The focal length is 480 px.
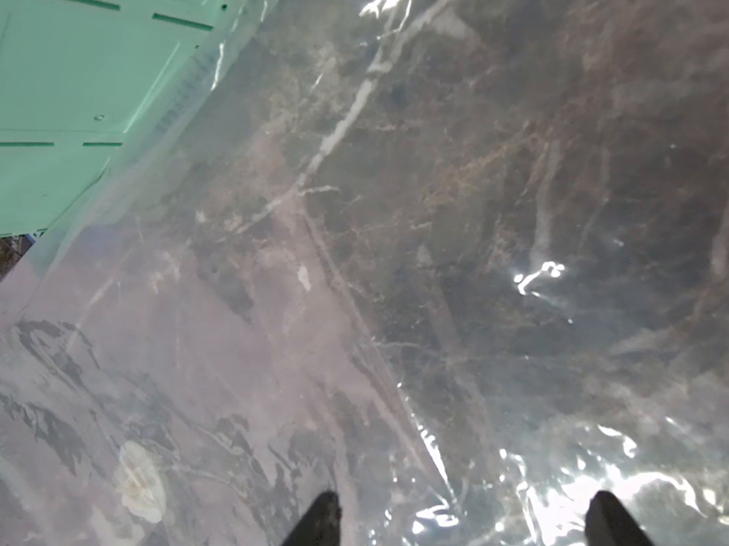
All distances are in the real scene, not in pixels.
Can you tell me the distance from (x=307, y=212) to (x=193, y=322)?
0.117 metres

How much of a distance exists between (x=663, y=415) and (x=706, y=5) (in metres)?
0.110

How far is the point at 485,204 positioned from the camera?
0.159 m

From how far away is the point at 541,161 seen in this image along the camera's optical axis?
0.142m

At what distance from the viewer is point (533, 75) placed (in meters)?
0.138

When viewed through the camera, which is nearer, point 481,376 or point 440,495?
point 481,376

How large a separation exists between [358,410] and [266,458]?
8.1cm

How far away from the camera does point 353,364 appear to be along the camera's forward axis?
0.714ft

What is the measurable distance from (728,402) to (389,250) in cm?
12.4

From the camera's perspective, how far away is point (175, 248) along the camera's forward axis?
0.956 ft

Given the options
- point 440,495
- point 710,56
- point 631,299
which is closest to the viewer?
point 710,56

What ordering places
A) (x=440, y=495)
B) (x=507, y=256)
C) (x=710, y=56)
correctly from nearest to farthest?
(x=710, y=56)
(x=507, y=256)
(x=440, y=495)

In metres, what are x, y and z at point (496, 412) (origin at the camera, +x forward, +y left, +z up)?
(0.173, -0.050, -0.048)

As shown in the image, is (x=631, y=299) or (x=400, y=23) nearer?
(x=631, y=299)

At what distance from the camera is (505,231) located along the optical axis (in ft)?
0.510

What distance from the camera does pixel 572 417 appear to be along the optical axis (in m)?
0.153

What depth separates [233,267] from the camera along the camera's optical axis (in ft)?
0.853

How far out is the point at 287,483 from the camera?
0.884 ft

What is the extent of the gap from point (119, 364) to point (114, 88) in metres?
0.208

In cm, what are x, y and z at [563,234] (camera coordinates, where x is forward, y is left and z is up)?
(14.2, -6.4, 1.1)

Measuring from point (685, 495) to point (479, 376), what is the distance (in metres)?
0.075

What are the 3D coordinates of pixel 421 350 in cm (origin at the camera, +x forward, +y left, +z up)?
(19.1, -2.4, -2.9)

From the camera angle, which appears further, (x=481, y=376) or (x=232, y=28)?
(x=232, y=28)
